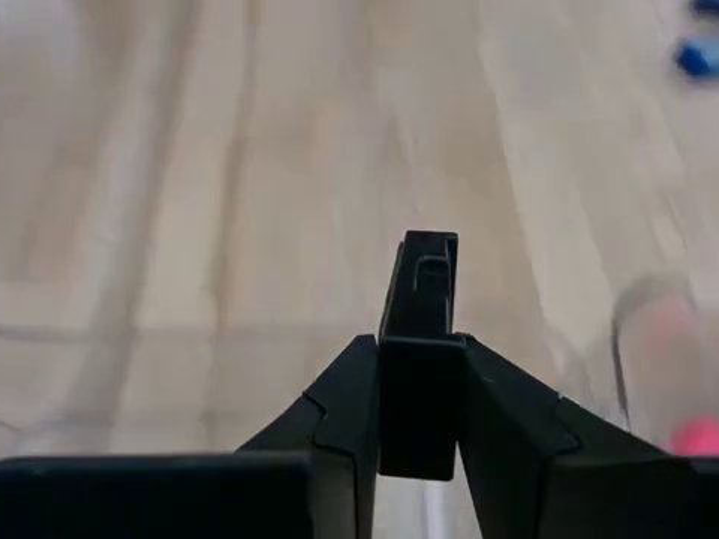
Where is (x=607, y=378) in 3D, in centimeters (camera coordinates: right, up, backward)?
(13.9, -6.1, -26.8)

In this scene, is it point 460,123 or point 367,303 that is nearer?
point 367,303

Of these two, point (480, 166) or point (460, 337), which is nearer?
point (460, 337)

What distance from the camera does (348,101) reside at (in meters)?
0.36

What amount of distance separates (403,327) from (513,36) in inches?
15.69

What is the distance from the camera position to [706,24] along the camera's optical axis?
439 millimetres

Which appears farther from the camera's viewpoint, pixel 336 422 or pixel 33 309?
pixel 33 309

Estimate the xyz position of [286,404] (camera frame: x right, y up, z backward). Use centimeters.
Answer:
(-3.7, -7.0, -24.9)

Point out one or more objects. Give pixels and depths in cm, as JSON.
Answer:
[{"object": "dark flat block", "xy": [420, 301], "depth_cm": 10.4}]

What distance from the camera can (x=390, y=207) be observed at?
0.31 meters

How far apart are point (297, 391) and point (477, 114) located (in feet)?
0.79

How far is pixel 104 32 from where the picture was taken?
37.5 centimetres

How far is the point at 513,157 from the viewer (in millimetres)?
342

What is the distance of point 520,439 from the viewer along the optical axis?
0.06 meters

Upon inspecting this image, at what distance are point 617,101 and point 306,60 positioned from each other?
24.9 cm

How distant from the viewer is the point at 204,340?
0.26 metres

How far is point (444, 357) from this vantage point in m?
0.09

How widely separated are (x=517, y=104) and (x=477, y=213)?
114mm
